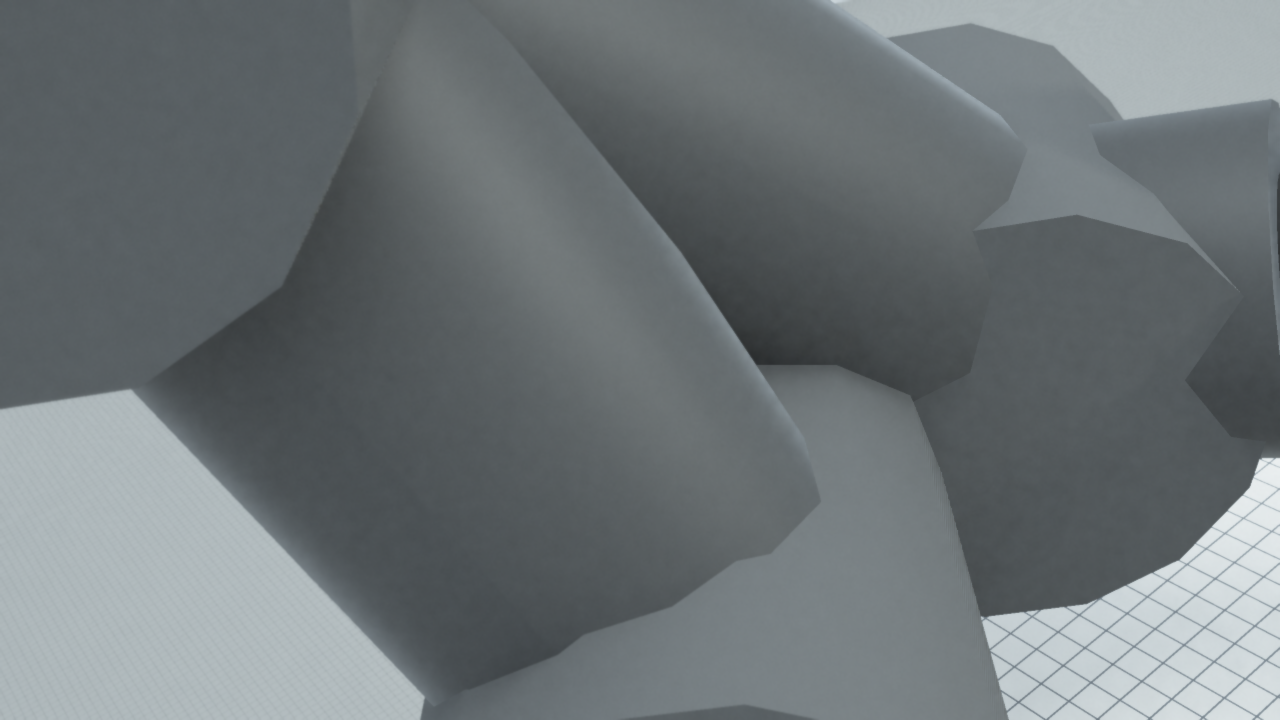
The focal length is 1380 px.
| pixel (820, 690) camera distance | 19.3 centimeters |
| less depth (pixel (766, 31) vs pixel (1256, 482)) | pixel (766, 31) |
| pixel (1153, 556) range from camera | 31.2 centimeters |
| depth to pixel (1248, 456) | 29.6 centimeters |
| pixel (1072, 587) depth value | 31.7 centimeters |
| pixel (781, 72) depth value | 22.7 centimeters |
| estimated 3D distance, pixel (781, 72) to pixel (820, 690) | 9.9 centimeters |
